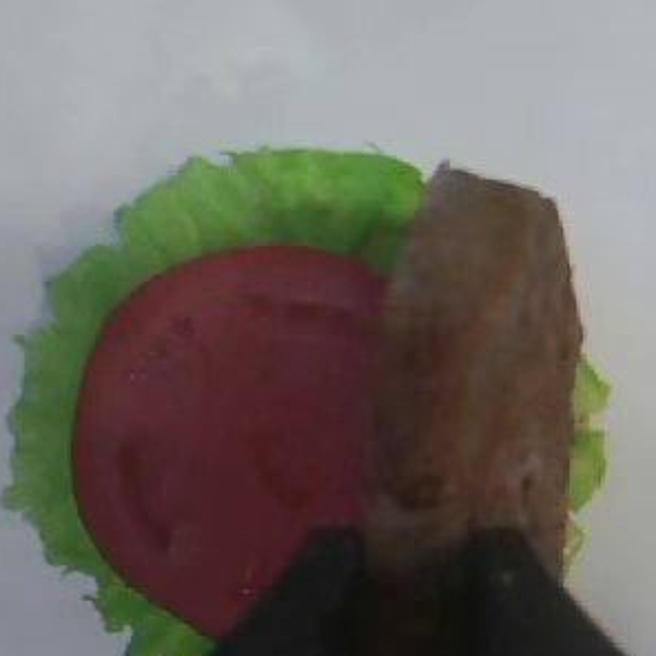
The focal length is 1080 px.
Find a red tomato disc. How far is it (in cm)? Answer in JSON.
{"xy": [220, 417], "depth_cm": 21.8}
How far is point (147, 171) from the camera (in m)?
0.233
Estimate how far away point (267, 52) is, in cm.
22.5
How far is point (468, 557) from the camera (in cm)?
11.1
